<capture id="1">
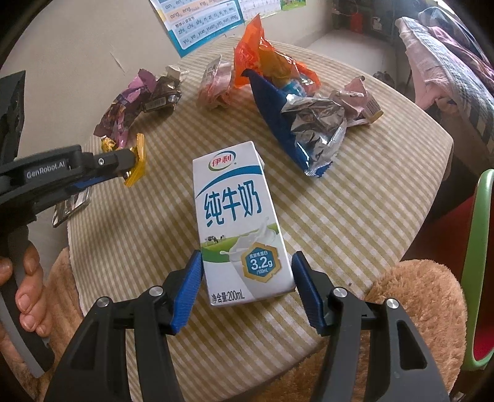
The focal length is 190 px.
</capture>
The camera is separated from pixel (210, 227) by 121 millimetres.
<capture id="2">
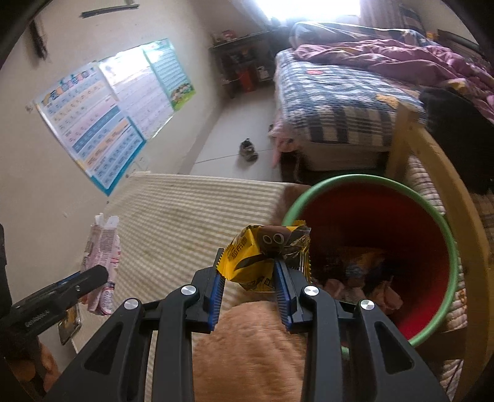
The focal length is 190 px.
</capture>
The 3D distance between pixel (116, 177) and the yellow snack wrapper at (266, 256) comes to 886 millimetres.
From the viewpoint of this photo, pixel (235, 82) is 1959 millimetres away.
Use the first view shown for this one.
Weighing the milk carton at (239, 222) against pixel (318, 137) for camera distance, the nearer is the milk carton at (239, 222).
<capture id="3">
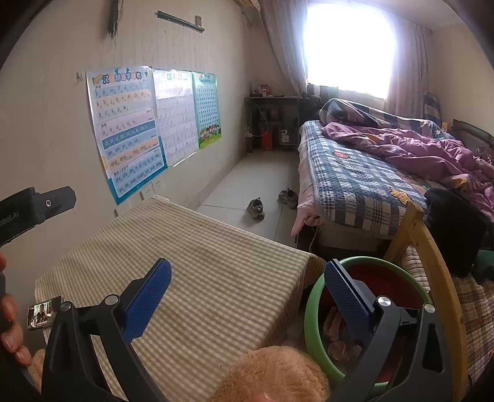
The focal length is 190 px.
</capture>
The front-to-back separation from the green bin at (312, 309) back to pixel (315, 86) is 1814 millimetres.
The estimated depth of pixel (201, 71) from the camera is 1088 millimetres.
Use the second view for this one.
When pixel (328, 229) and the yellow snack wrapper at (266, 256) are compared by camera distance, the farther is pixel (328, 229).
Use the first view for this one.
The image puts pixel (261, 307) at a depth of 129 millimetres.
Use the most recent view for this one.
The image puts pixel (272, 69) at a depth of 2077 millimetres.
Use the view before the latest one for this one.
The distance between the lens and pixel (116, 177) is 718 millimetres.
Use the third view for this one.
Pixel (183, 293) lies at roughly 299 millimetres from the camera.
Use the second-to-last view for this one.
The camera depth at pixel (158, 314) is 65 millimetres.
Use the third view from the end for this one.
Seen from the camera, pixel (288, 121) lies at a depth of 146 millimetres.
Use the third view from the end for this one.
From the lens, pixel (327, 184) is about 151 millimetres away.
